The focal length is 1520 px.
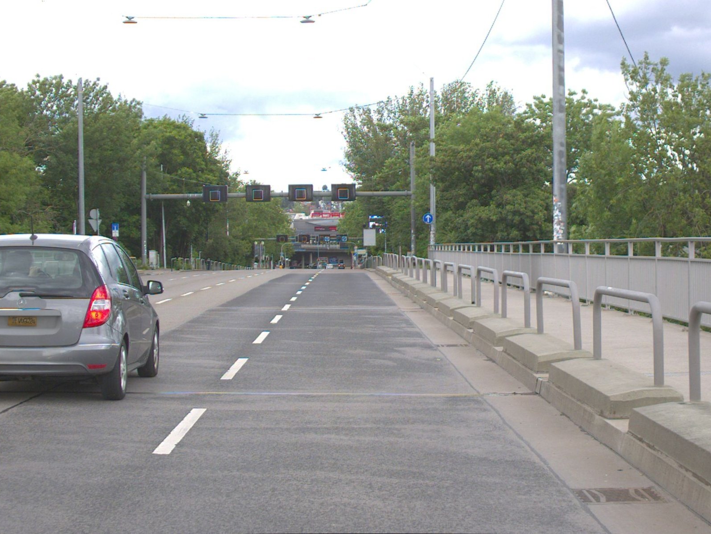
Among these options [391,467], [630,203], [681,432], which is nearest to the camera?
[681,432]

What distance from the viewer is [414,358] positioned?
66.2 ft

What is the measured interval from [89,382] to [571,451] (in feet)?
14.8

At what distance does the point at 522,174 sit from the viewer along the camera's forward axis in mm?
79838

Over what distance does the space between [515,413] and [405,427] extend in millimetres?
1465

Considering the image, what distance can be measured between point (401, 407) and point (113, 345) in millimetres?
2699

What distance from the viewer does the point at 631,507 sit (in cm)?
864

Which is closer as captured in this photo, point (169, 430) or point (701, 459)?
point (701, 459)

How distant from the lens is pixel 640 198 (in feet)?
124

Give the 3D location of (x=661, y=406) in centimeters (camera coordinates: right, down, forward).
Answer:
(231, 105, 1150)

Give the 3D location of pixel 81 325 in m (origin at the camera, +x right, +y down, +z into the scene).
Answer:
(-2.38, 0.50, 13.24)

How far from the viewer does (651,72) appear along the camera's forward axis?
118 feet

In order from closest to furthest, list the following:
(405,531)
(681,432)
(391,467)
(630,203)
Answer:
(405,531) < (681,432) < (391,467) < (630,203)

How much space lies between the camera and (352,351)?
68.8 feet

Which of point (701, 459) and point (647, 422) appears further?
point (647, 422)

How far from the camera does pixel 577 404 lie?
43.9 feet

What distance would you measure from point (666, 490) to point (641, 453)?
1.06 meters

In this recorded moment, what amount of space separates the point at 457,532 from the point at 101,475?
2.74 metres

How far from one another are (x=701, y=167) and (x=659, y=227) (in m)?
4.45

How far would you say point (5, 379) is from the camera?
42.9 ft

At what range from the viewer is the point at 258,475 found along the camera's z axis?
386 inches

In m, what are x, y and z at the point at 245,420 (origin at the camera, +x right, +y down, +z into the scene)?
(-0.93, 1.29, 12.87)

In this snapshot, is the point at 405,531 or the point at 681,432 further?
the point at 681,432
